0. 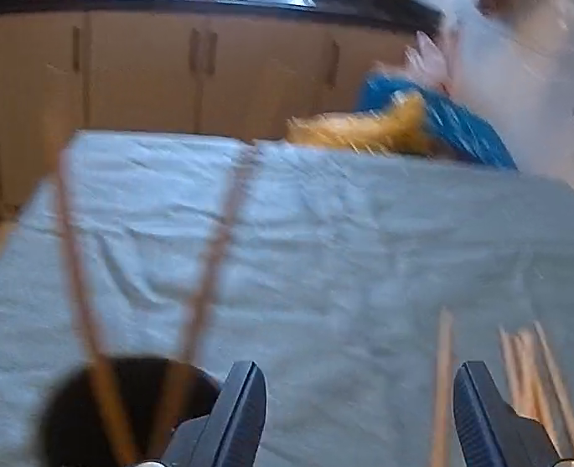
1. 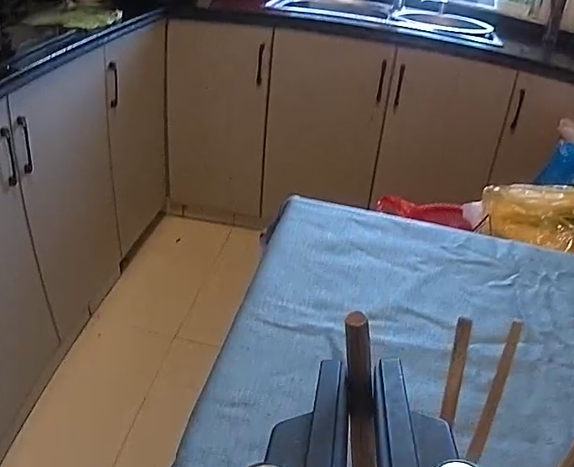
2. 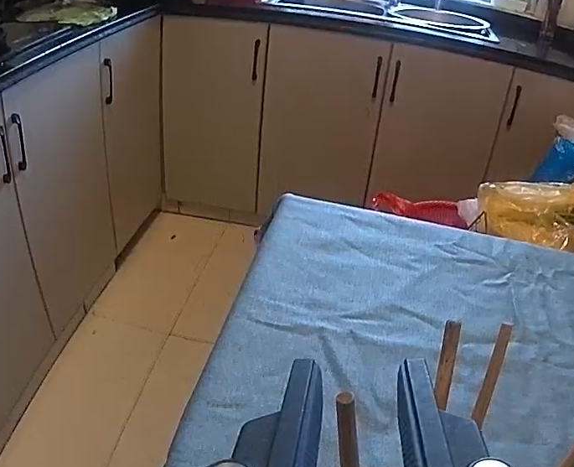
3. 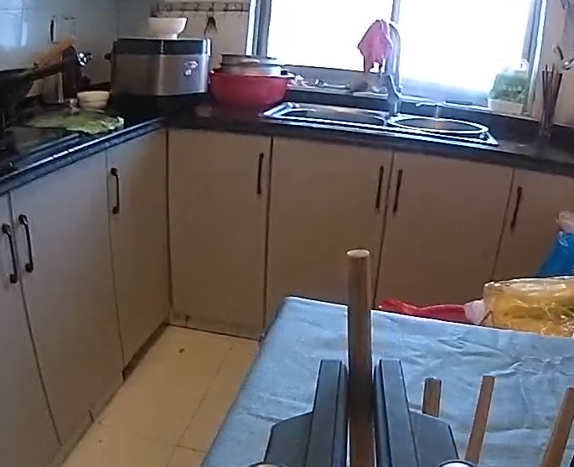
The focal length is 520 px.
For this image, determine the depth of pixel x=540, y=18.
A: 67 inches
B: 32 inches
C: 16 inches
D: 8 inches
A
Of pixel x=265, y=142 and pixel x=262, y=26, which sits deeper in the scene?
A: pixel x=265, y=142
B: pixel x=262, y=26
B
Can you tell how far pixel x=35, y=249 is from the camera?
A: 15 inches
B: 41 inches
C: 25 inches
B
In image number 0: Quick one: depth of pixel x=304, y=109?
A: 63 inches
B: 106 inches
A
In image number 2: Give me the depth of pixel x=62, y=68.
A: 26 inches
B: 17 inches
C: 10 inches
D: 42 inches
D
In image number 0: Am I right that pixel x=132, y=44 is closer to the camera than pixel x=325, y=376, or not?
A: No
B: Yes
A
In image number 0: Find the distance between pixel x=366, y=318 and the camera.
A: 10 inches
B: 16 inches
B
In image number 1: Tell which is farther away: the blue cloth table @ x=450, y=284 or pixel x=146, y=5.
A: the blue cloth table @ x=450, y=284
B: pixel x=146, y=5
B
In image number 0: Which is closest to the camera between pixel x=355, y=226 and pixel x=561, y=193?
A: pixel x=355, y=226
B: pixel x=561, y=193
A
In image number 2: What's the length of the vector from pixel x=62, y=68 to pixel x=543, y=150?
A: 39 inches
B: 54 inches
B
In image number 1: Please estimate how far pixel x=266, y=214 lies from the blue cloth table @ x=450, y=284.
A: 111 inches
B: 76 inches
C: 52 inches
C
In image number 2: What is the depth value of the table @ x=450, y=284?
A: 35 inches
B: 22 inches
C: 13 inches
B
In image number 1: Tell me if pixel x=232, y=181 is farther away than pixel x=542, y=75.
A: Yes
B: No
A
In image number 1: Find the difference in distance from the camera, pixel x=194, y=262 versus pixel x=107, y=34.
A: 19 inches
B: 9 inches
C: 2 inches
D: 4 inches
A
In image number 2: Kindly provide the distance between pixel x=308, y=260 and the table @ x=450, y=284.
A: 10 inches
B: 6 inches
B
